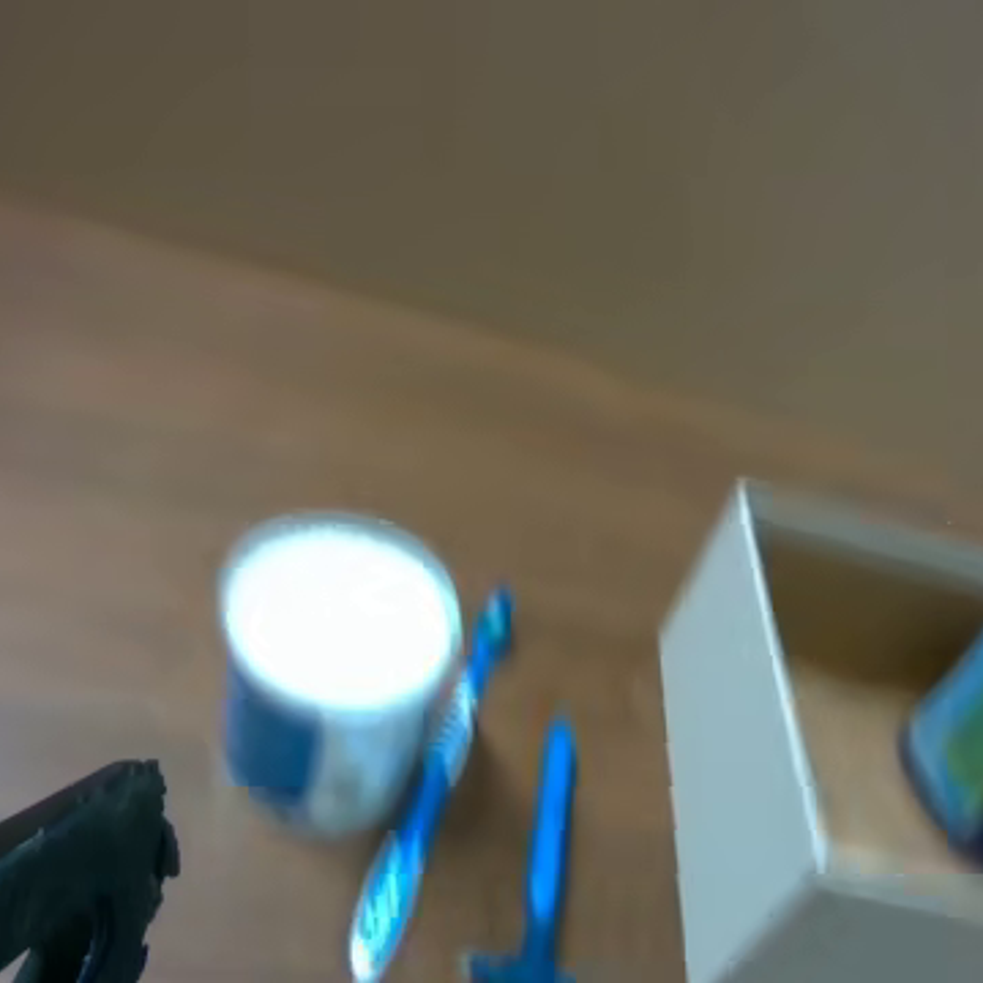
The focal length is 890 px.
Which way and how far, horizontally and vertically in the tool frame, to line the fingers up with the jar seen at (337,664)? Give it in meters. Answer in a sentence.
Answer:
It's 0.084 metres to the left and 0.102 metres down in the gripper's frame.
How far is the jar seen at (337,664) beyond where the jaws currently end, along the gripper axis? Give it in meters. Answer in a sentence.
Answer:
In the gripper's forward direction, the gap from the tips to the jar seen at (337,664) measures 0.161 metres.
